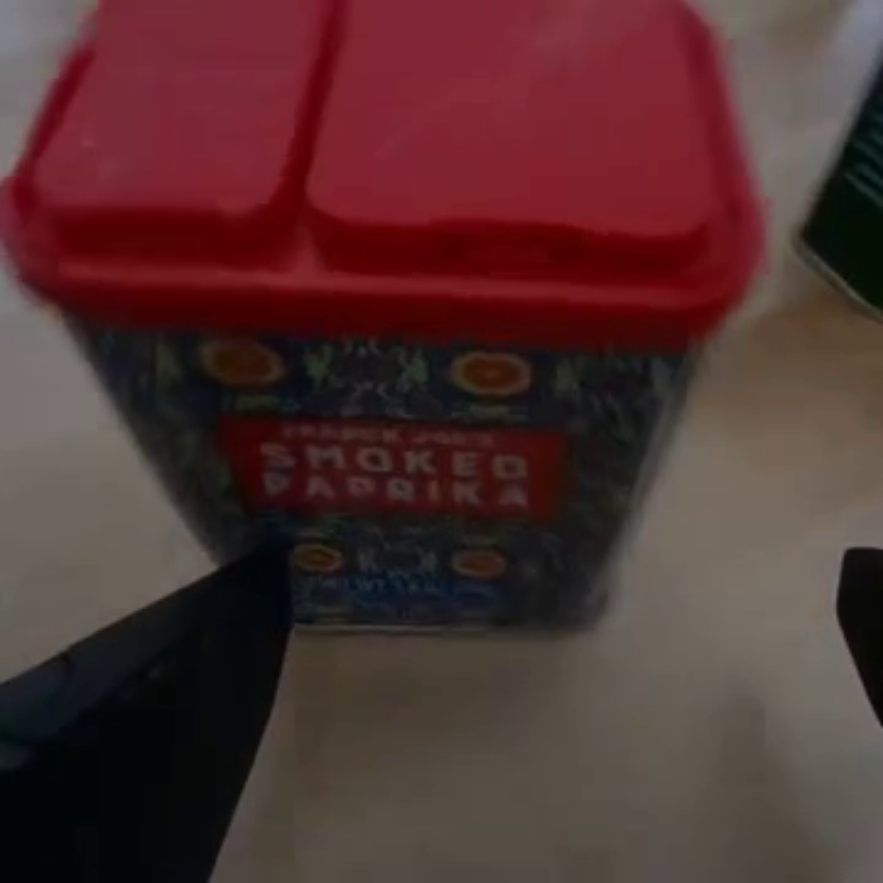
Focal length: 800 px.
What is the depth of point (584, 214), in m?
0.062
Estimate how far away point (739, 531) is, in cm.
14.0
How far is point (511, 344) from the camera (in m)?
0.068
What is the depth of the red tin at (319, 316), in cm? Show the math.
Physical size ≈ 5.4 cm
Edges: (62, 316), (724, 316)
Apparent size = 724 - 62 = 662 px
Distance = focal length * physical size / apparent size = 800 * 5.4 / 662 = 6.5 cm
